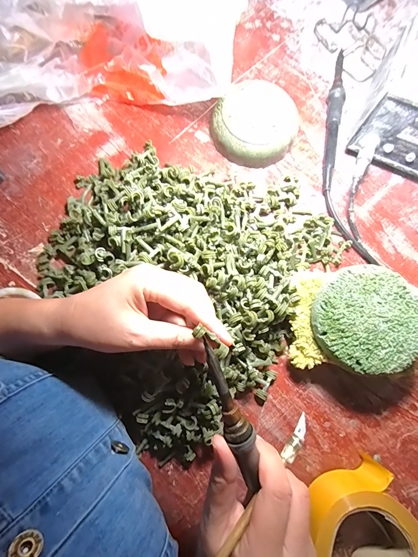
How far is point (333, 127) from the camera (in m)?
0.365
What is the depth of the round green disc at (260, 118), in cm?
35.9
